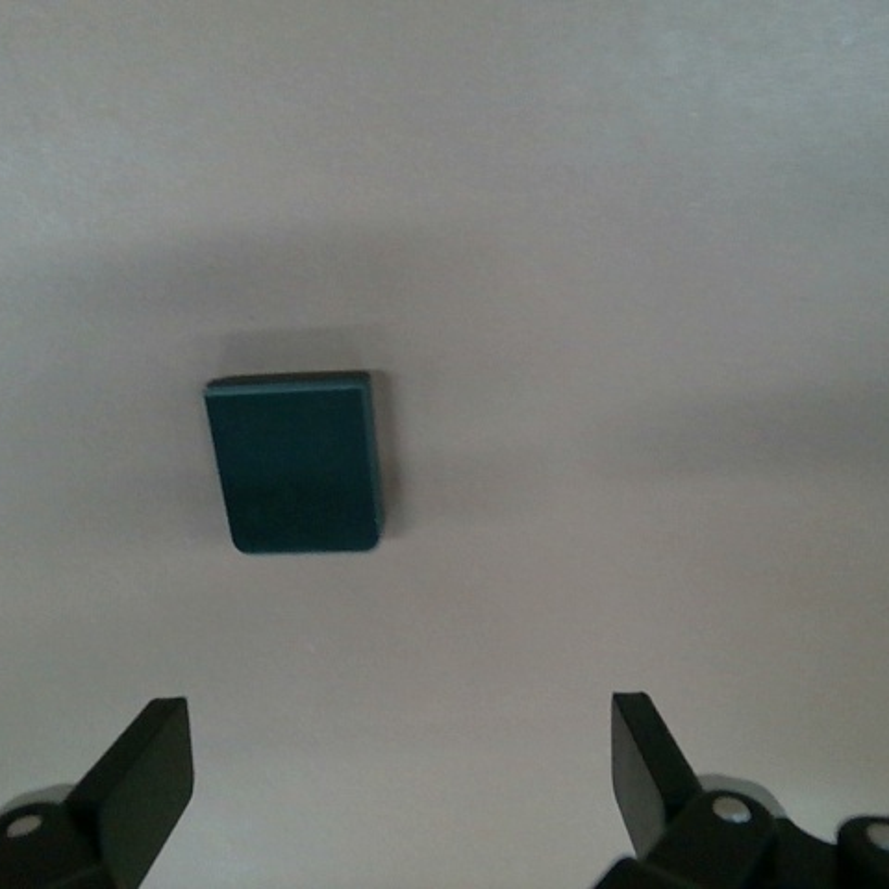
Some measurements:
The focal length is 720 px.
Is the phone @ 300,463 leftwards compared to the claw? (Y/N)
Y
